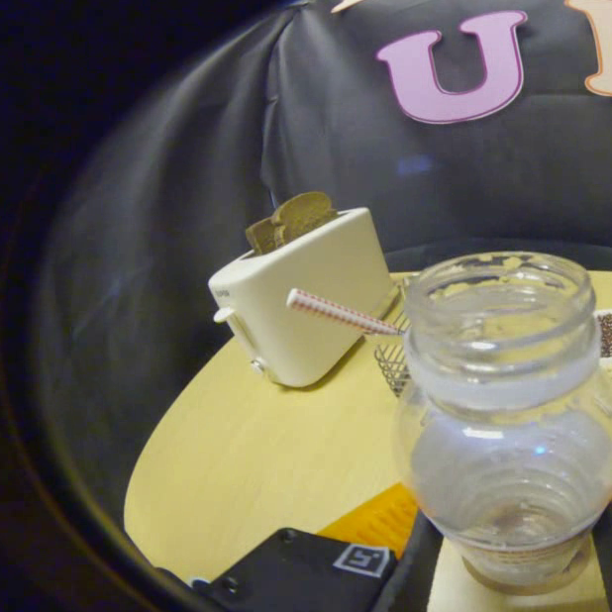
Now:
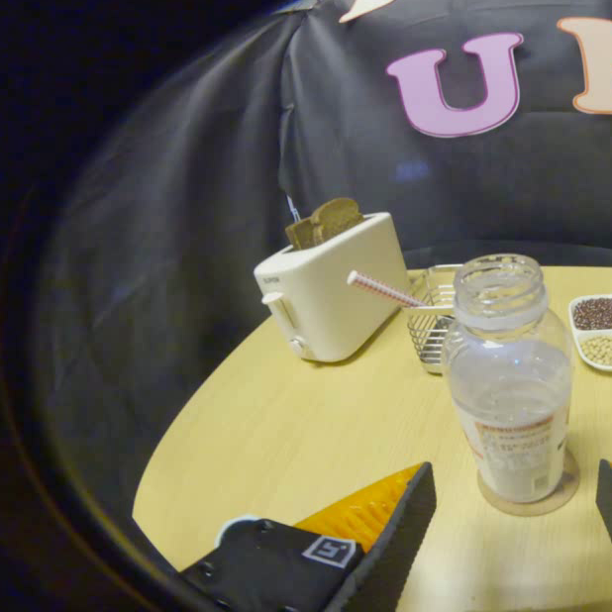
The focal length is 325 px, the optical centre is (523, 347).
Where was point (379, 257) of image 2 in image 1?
[355, 261]
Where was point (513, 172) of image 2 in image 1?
[515, 162]
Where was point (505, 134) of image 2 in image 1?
[507, 119]
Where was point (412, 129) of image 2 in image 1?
[403, 116]
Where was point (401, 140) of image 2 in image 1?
[392, 128]
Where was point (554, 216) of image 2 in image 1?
[561, 212]
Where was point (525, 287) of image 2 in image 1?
moved
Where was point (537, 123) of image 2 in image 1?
[543, 107]
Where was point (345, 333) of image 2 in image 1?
[309, 355]
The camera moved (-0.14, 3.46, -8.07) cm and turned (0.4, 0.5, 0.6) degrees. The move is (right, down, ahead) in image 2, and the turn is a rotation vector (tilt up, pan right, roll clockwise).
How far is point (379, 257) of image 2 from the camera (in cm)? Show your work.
Match in image 1: (355, 261)
Lens distortion: too large to triangulate
Estimated depth ≈ 43.6 cm
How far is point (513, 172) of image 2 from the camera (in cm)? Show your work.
Match in image 1: (515, 162)
Lens distortion: too large to triangulate
Estimated depth ≈ 59.9 cm
